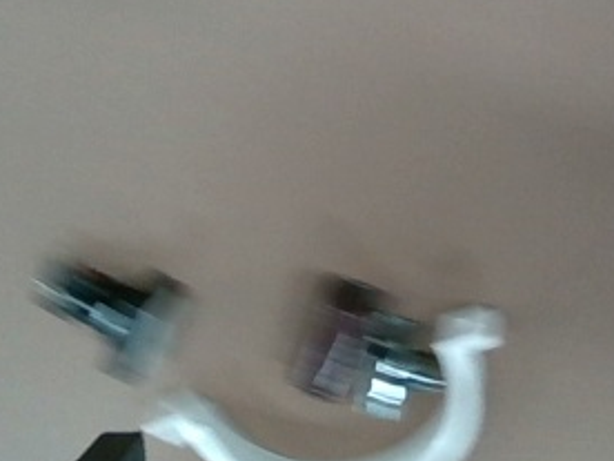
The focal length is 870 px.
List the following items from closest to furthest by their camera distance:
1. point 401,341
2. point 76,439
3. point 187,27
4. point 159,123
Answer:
point 187,27
point 159,123
point 401,341
point 76,439

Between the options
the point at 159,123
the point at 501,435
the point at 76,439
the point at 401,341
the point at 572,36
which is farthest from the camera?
the point at 76,439

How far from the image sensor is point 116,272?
478 mm

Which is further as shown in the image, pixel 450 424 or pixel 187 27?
pixel 450 424

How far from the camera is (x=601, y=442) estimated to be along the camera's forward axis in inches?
19.30

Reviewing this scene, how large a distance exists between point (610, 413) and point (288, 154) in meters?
0.235

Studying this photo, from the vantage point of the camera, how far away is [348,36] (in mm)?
389

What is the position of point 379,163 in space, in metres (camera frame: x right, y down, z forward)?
(0.036, -0.033, 0.420)

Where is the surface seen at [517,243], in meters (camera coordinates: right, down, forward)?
(0.107, 0.007, 0.431)

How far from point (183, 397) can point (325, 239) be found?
0.135 metres

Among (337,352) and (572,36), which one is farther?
(337,352)

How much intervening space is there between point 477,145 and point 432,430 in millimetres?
176

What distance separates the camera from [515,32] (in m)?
0.375

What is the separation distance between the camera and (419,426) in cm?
50.2

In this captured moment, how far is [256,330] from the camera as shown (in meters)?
0.484

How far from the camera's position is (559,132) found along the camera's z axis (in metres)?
0.396

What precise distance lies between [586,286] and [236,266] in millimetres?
182

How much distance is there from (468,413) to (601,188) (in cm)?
14.5

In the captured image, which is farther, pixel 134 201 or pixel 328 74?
pixel 134 201

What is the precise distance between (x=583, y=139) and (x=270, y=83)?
15.1cm

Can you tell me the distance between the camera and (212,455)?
0.509 m

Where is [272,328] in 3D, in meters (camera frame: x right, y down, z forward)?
(-0.017, 0.052, 0.482)

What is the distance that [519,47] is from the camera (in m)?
0.379
